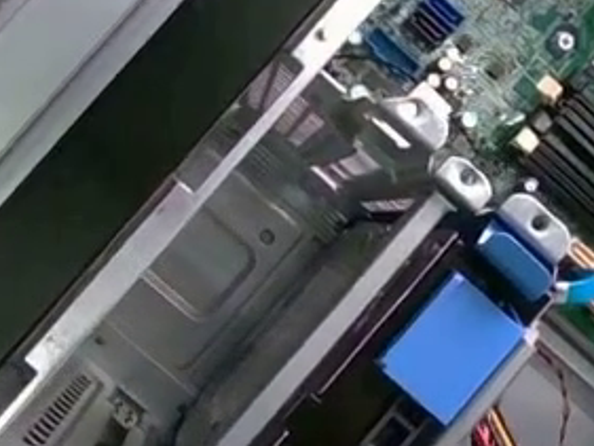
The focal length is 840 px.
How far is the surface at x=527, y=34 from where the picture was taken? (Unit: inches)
12 inches

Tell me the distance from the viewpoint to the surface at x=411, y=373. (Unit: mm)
173 millimetres

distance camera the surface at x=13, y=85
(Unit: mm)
322 millimetres

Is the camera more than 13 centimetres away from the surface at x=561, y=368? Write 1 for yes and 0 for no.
1

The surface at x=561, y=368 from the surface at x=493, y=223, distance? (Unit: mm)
177 millimetres

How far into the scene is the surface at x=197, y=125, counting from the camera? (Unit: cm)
15 centimetres

